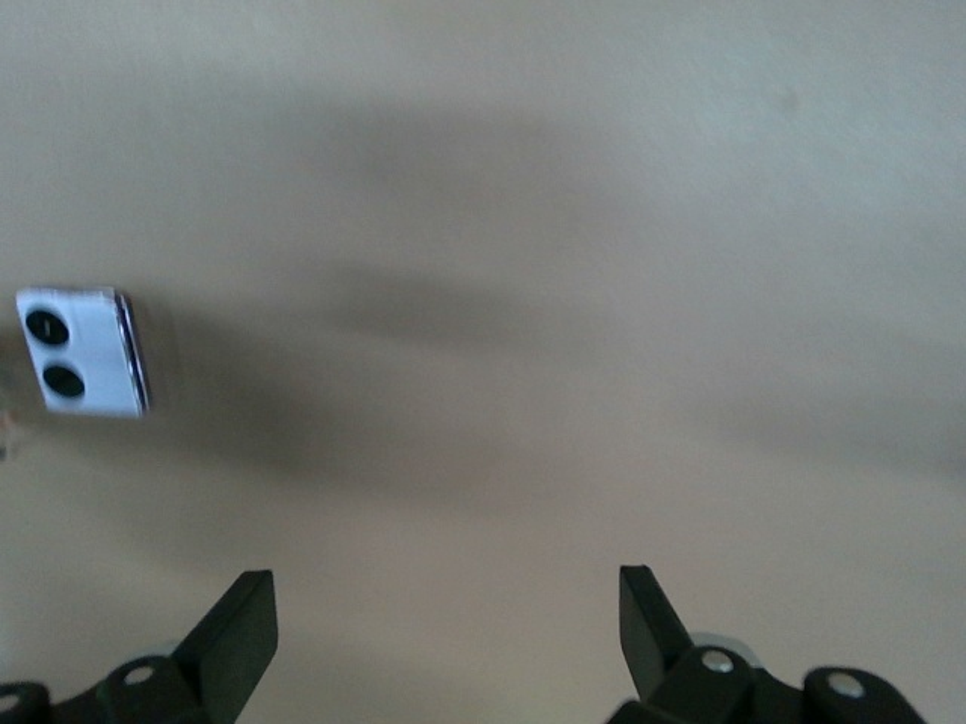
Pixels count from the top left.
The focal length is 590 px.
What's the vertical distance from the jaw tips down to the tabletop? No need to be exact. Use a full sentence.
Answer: To bring its tips level with the tabletop, the hand must descend 8 in.
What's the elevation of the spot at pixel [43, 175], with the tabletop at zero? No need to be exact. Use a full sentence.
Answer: Relative to the tabletop, the height of the spot at pixel [43, 175] is 0 in.
